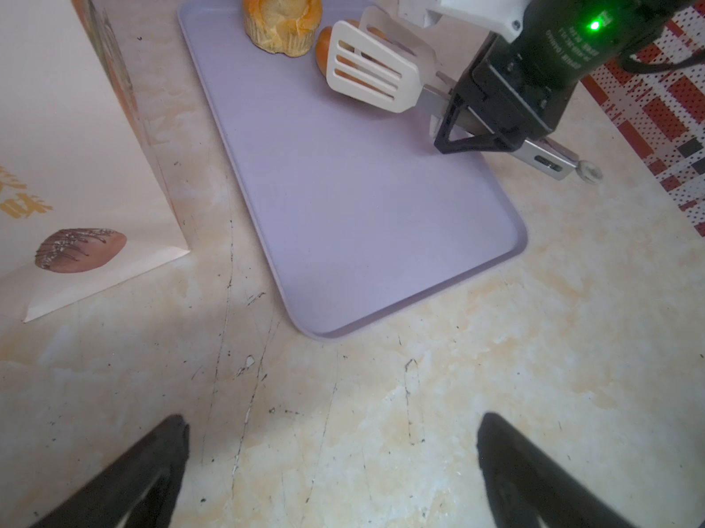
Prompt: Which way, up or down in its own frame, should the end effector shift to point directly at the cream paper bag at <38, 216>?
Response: Up.

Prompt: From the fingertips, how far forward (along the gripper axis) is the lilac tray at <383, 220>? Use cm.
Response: 21.2cm.

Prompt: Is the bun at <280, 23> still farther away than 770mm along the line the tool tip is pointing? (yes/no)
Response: No.

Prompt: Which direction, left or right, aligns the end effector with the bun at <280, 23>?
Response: Left.

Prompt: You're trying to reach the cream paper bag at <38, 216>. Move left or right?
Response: Left.

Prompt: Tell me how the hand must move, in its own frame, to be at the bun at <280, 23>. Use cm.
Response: Left 5.0cm / up 15.6cm / forward 32.2cm.

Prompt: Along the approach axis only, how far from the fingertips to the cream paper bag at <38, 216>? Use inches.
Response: 3.0in.

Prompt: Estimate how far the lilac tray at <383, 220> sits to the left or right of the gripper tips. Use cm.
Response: Right 5.2cm.

